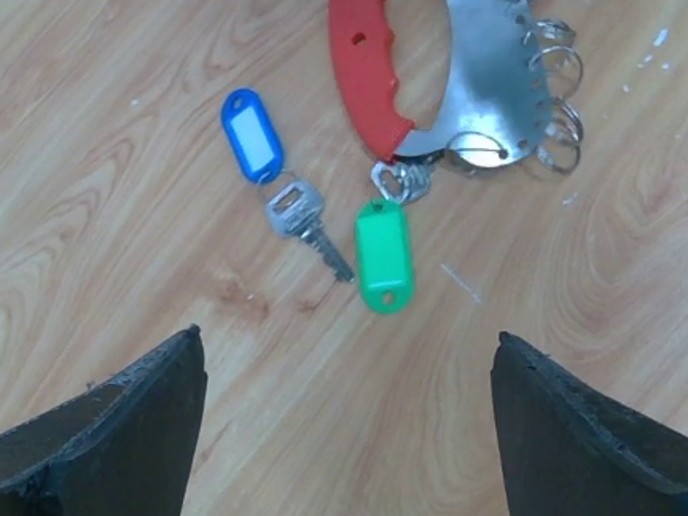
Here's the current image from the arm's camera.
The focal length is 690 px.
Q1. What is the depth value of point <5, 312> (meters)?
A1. 0.335 meters

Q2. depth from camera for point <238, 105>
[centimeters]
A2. 32.4 centimeters

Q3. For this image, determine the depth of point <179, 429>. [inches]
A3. 5.0 inches

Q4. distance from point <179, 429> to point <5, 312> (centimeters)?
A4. 24.8 centimeters

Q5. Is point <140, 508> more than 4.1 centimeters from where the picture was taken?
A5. yes

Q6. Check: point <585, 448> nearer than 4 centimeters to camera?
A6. no

